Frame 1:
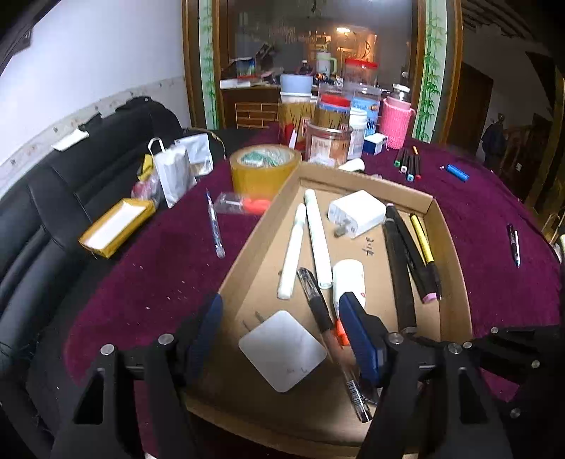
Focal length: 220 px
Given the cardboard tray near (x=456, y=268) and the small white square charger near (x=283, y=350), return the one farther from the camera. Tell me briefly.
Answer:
The more distant is the cardboard tray.
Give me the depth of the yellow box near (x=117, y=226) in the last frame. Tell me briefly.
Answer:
Roughly 27.1 inches from the viewpoint.
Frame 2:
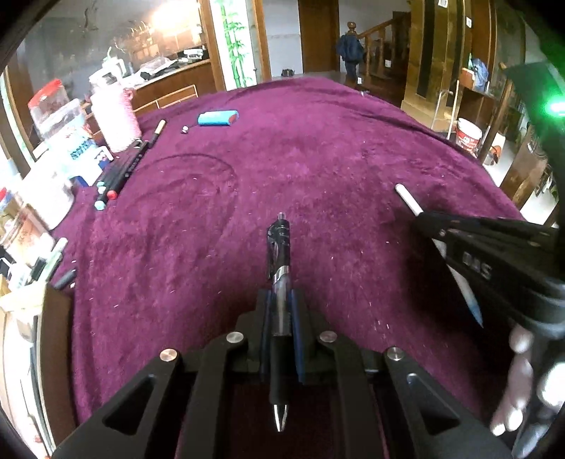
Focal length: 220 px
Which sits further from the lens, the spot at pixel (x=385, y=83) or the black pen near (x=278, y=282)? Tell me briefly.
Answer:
Looks like the spot at pixel (x=385, y=83).
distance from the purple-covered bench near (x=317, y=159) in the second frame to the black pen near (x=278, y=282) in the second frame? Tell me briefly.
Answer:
The distance is about 6.2 inches.
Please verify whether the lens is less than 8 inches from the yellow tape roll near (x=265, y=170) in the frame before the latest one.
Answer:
Nope.
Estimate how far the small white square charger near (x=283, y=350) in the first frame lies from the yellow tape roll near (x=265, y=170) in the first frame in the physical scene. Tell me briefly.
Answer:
About 8.6 inches.
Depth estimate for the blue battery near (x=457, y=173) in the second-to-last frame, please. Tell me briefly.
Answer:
Roughly 16.6 inches.
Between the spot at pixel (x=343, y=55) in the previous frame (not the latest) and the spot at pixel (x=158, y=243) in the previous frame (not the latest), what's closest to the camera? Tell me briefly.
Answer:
The nearer one is the spot at pixel (x=158, y=243) in the previous frame (not the latest).
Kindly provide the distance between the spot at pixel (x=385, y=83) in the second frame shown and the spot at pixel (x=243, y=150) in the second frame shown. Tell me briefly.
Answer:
I get 118.8 inches.
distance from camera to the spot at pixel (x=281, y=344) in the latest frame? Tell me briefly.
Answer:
It's roughly 3.8 inches from the lens.
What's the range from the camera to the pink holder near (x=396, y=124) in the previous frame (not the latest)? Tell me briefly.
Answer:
Somewhere near 17.9 inches.
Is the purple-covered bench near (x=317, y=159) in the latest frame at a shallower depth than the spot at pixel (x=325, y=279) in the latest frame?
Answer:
Nope.
